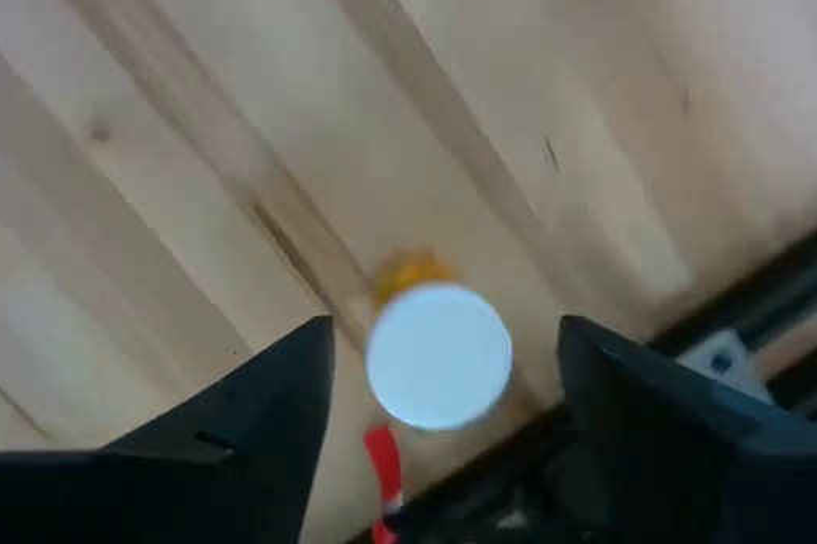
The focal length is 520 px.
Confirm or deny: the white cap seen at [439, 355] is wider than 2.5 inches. no
